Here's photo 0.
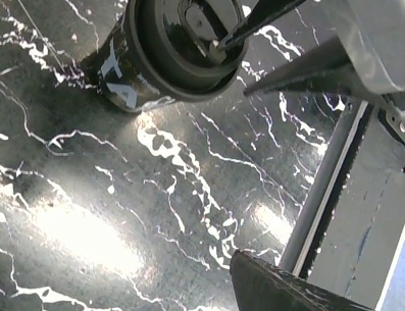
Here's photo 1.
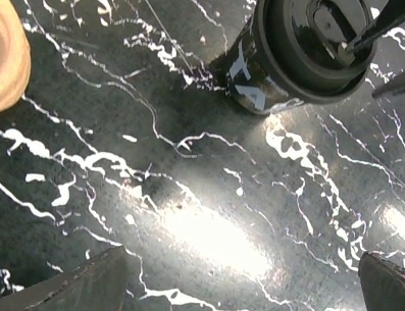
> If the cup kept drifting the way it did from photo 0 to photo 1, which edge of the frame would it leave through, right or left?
right
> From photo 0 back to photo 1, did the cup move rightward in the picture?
yes
